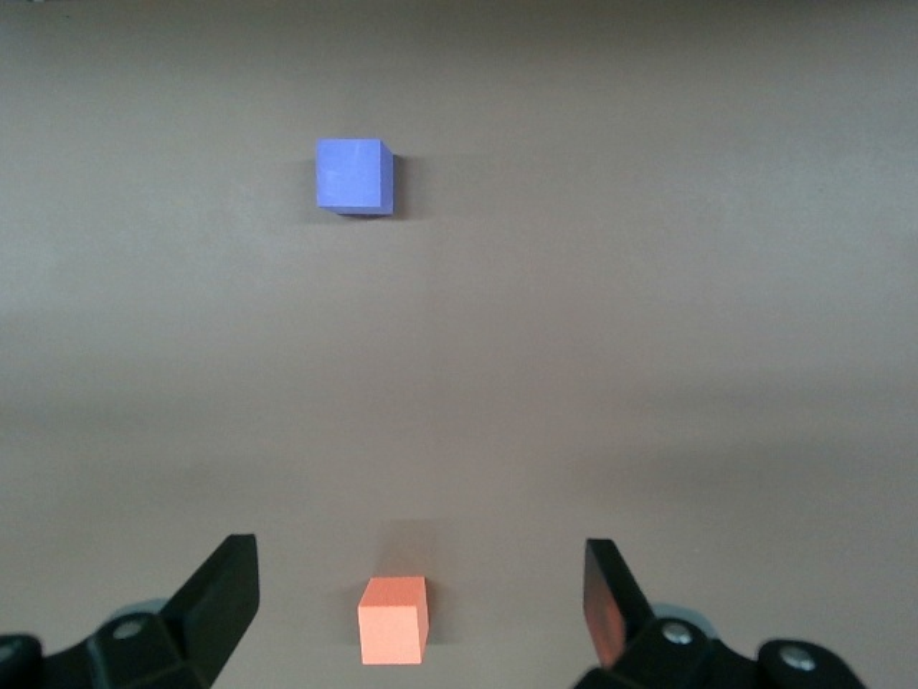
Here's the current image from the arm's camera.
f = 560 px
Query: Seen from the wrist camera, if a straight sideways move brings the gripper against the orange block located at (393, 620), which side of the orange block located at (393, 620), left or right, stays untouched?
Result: left
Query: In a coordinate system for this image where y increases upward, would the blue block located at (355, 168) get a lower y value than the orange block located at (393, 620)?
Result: no
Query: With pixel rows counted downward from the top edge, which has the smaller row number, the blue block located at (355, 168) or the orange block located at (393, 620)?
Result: the blue block
